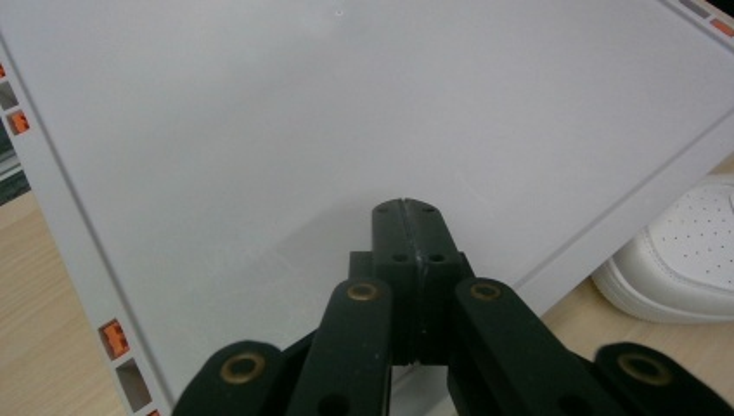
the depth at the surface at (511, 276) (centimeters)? 11.3
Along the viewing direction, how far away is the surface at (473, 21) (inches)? 6.0
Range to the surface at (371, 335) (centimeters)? 5.8
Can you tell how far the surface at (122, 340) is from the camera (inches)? 4.0
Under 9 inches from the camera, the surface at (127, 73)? Yes.
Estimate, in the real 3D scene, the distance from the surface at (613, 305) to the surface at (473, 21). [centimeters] 23.9
